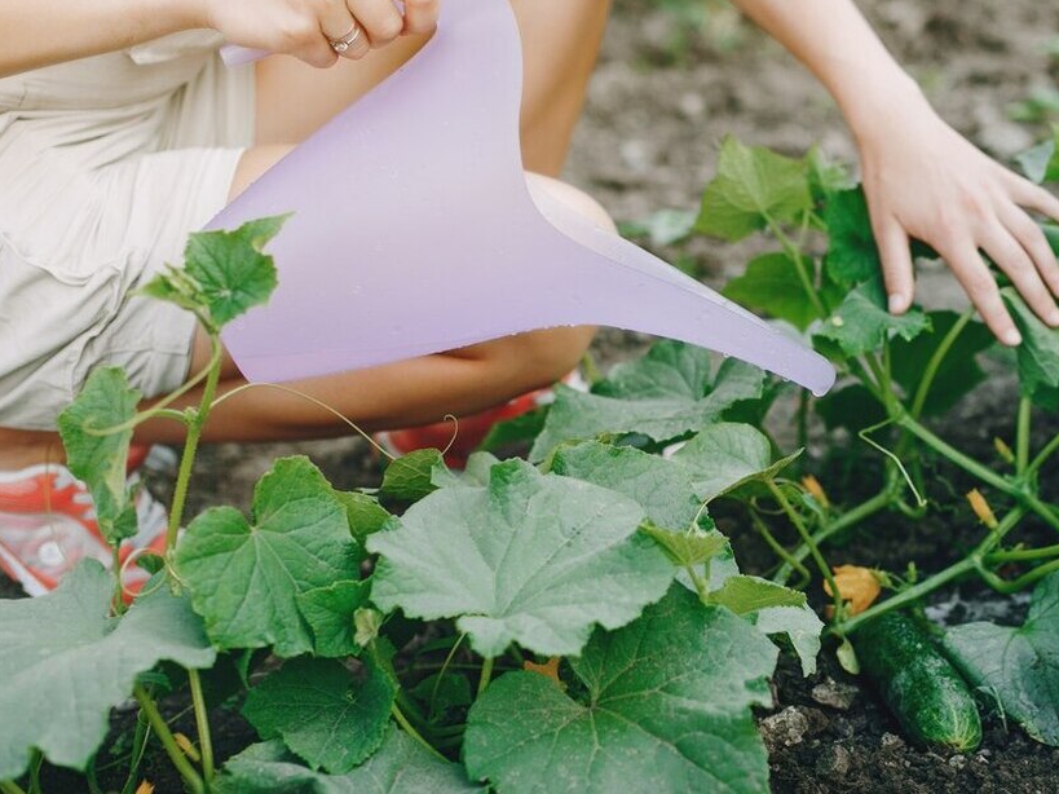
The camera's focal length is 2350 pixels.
The physical width of the cucumber at x=917, y=682 comes out to 4 cm.
The longest measurement of the green leaf at x=520, y=560 is around 15 cm.
